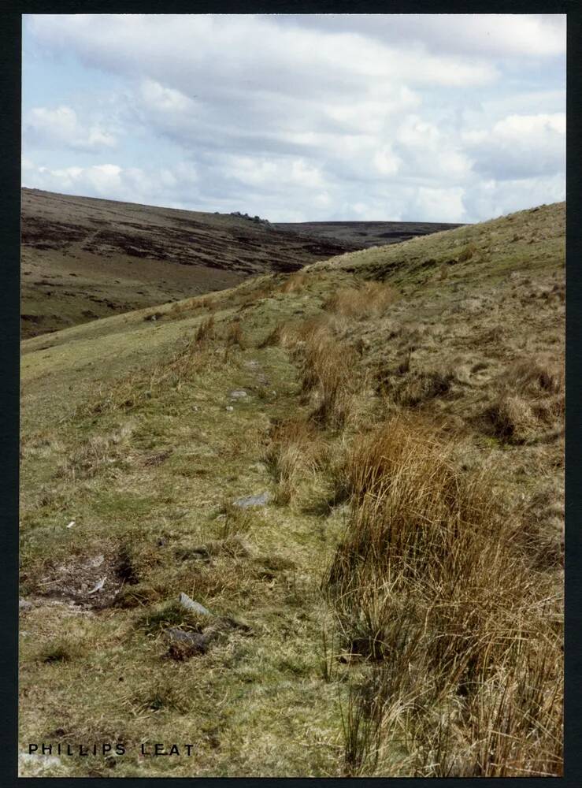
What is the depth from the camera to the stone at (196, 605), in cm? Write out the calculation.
Edges: (179, 594), (210, 615)
Real size across the line of sight ≈ 25.3 cm
Apparent size = sqrt((210 - 179)^2 + (615 - 594)^2) = 37 px
Focal length ≈ 590 px
Distance from the camera = focal length * real size / apparent size = 590 * 25.3 / 37 = 403.4 cm
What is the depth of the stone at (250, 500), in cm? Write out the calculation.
Edges: (235, 506), (271, 497)
Real size across the line of sight ≈ 36.5 cm
Apparent size = sqrt((271 - 235)^2 + (506 - 497)^2) = 37 px
Distance from the camera = focal length * real size / apparent size = 590 * 36.5 / 37 = 582.0 cm
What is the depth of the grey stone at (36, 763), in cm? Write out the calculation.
Edges: (18, 764), (61, 764)
Real size across the line of sight ≈ 20.0 cm
Apparent size = 61 - 18 = 43 px
Distance from the camera = focal length * real size / apparent size = 590 * 20.0 / 43 = 274.4 cm
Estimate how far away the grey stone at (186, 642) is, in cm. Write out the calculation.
Edges: (166, 642), (211, 642)
Real size across the line of sight ≈ 27.7 cm
Apparent size = 211 - 166 = 45 px
Distance from the camera = focal length * real size / apparent size = 590 * 27.7 / 45 = 363.2 cm
